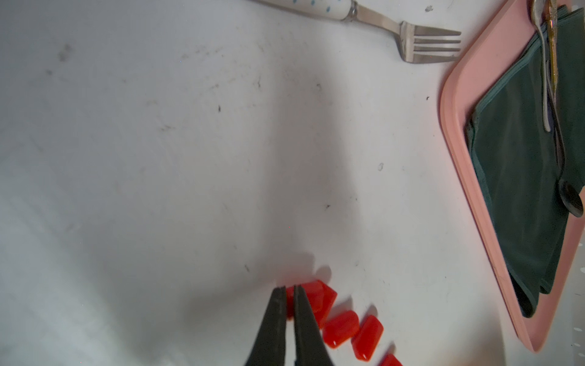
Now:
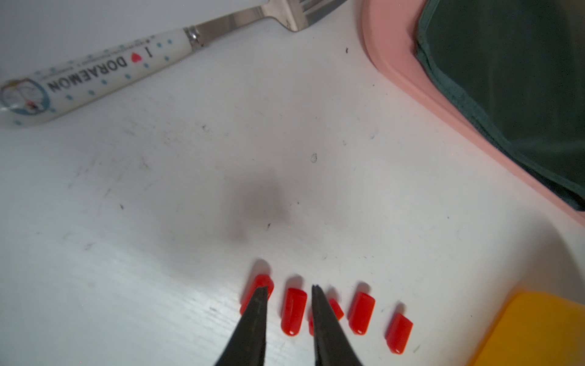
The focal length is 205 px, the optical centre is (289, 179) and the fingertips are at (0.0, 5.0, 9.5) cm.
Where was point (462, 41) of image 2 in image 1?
[493, 140]
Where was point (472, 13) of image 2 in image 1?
[502, 125]
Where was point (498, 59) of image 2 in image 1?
[505, 167]
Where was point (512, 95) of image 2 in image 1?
[506, 199]
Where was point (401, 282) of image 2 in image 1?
[400, 322]
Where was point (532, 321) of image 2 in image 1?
out of view
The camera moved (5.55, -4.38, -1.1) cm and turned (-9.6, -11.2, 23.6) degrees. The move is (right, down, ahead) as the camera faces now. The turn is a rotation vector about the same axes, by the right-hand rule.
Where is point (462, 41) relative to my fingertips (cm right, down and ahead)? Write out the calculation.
In image 1: (493, 140)
Lens distortion: small
Without the rotation = (493, 140) rotated by (9.6, 11.2, -23.6) degrees = (564, -34)
Shift in x = 564 − 462 = 102 px
Pixels from centre = 564 − 289 = 275 px
Depth = (focal length × move right − pixels from centre × move ahead) ÷ shift = (205 × 5.55 − 275 × (-1.1)) ÷ 102 = (1137.75 − (-302.5)) ÷ 102 = 1440.25 ÷ 102 = 14.1 cm
Right of the camera ≈ 12.0 cm
Down from the camera ≈ -8.9 cm
Offset = (right, down, depth) − fingertips = (12.0, -8.9, 14.1) − (0.0, 5.0, 9.5) = (12.0, -13.9, 4.6) cm
Is that point where the fingertips would close? no
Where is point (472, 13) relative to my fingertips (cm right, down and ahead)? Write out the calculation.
In image 1: (502, 125)
Lens distortion: small
Without the rotation = (502, 125) rotated by (9.6, 11.2, -23.6) degrees = (574, -63)
Shift in x = 574 − 472 = 102 px
Pixels from centre = 574 − 289 = 285 px
Depth = (focal length × move right − pixels from centre × move ahead) ÷ shift = (205 × 5.55 − 285 × (-1.1)) ÷ 102 = (1137.75 − (-313.5)) ÷ 102 = 1451.25 ÷ 102 = 14.2 cm
Right of the camera ≈ 12.7 cm
Down from the camera ≈ -10.8 cm
Offset = (right, down, depth) − fingertips = (12.7, -10.8, 14.2) − (0.0, 5.0, 9.5) = (12.7, -15.8, 4.7) cm
Is that point where the fingertips would close? no
